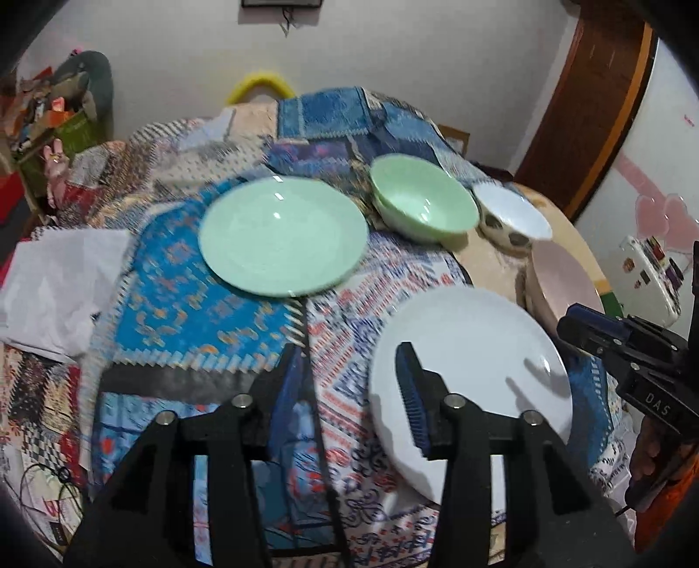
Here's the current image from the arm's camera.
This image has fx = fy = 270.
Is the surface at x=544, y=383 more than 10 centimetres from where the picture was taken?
Yes.
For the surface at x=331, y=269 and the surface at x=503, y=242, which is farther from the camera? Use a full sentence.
Looking at the surface at x=331, y=269 and the surface at x=503, y=242, the one further back is the surface at x=503, y=242.
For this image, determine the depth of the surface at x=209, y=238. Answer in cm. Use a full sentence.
The camera sees the surface at x=209, y=238 at a depth of 25.5 centimetres.
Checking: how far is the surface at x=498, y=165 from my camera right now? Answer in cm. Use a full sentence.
The photo places the surface at x=498, y=165 at a depth of 201.4 centimetres.
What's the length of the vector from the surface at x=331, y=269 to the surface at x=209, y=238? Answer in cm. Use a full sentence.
The surface at x=331, y=269 and the surface at x=209, y=238 are 13.5 centimetres apart.
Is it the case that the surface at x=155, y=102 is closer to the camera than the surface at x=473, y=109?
Yes.
